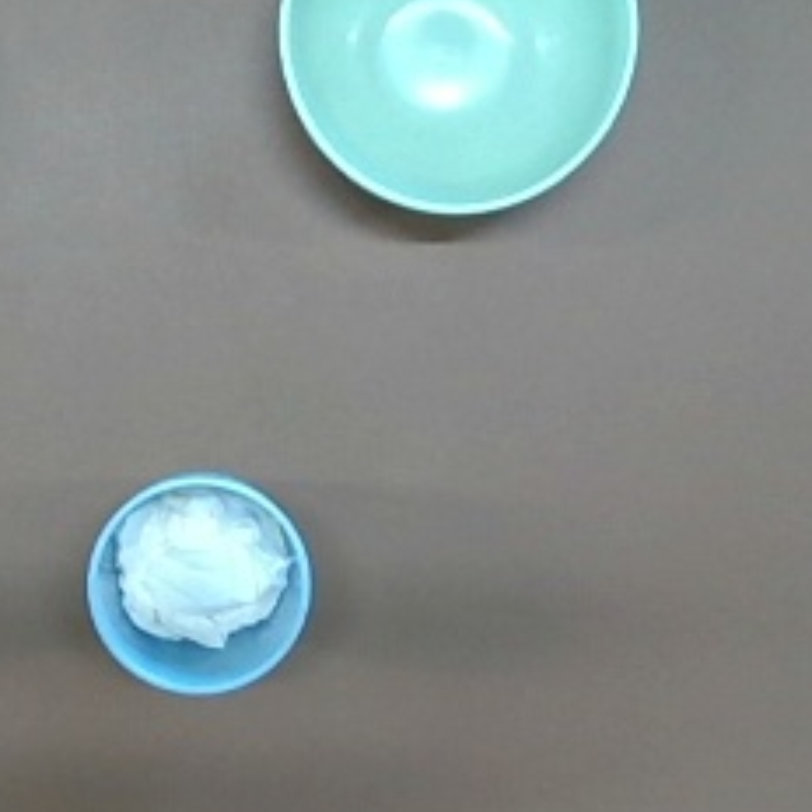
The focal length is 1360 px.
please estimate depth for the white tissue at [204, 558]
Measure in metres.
Around 0.515 metres
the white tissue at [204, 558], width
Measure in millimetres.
Around 64 millimetres
